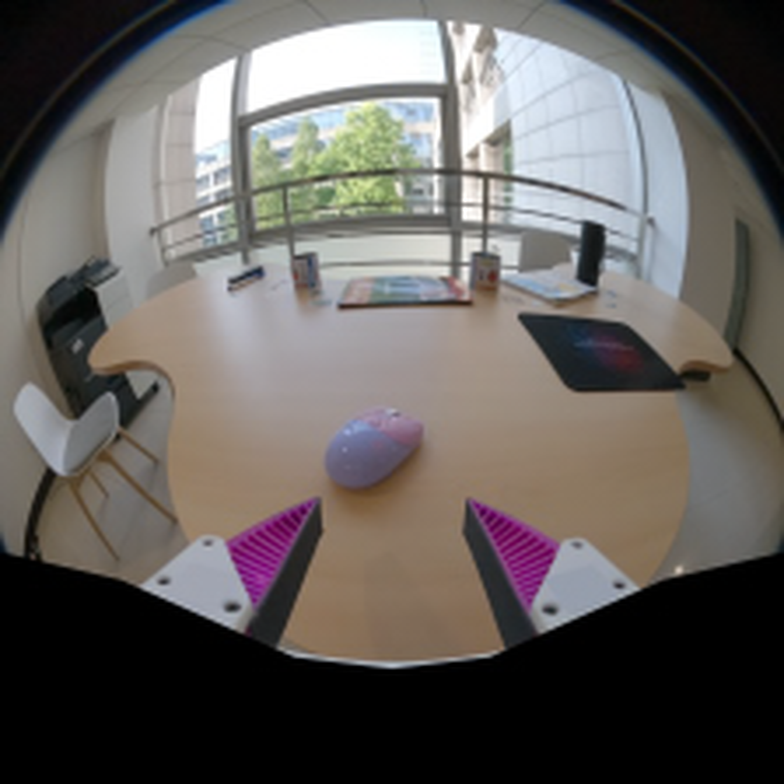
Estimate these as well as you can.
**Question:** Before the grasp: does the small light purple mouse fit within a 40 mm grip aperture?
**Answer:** No

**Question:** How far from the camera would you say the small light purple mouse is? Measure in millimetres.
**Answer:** 255 mm

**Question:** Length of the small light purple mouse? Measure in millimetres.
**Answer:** 81 mm

